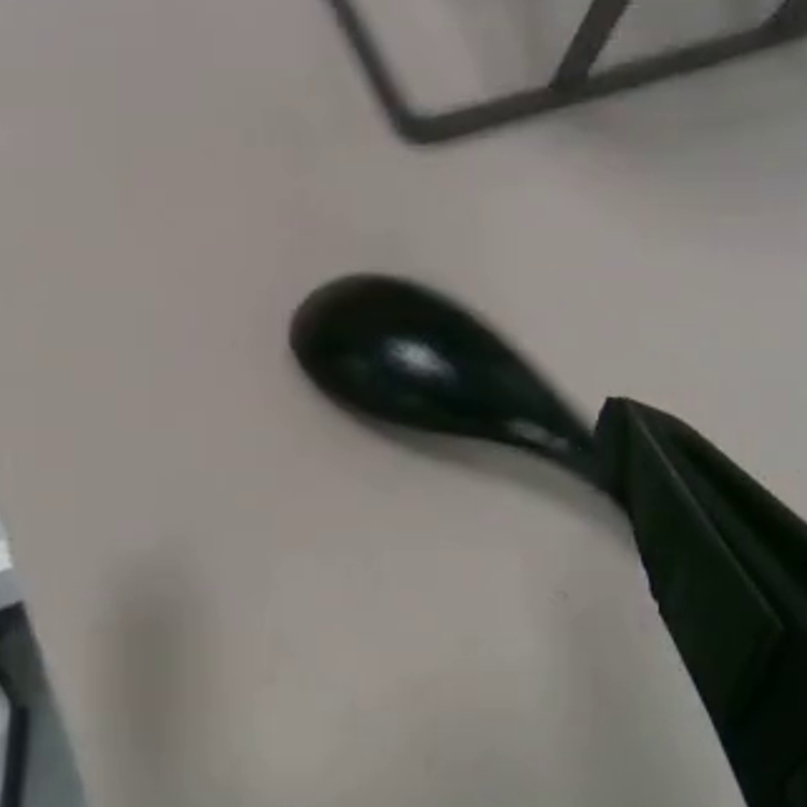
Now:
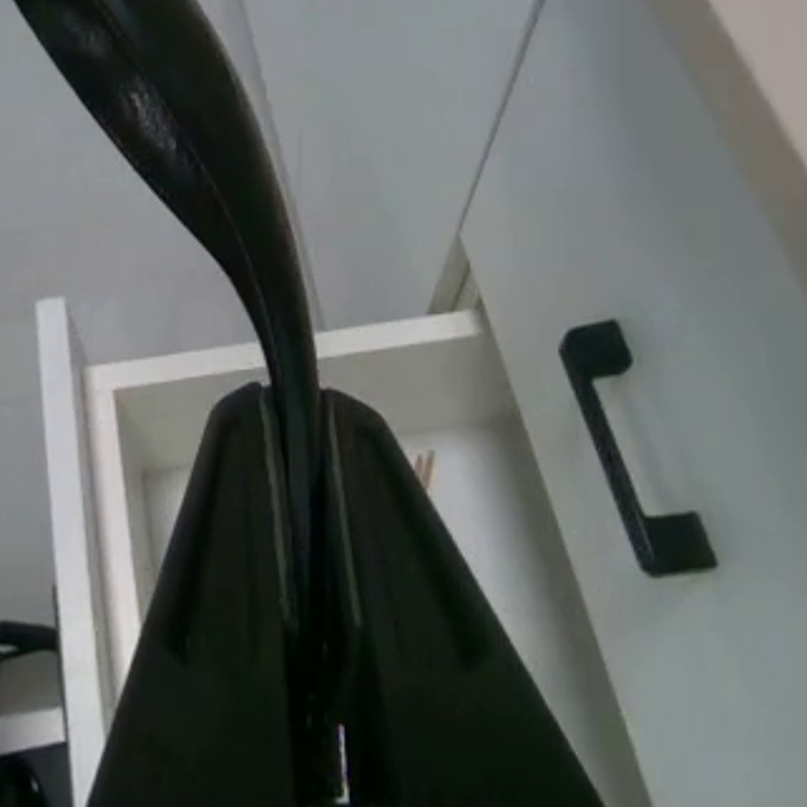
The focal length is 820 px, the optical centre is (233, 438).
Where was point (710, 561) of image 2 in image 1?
out of view
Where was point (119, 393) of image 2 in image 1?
out of view
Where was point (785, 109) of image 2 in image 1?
out of view
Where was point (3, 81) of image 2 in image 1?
out of view
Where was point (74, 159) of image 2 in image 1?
out of view
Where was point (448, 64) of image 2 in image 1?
out of view
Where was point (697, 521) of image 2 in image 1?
out of view
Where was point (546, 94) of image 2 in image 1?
out of view
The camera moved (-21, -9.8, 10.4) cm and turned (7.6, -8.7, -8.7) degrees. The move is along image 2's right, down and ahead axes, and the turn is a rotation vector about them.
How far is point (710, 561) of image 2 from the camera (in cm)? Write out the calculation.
Same point in image 1: out of view, so can't triangulate
Depth ≈ 27.6 cm
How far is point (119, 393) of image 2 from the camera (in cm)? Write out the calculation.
Same point in image 1: out of view, so can't triangulate
Depth ≈ 49.4 cm
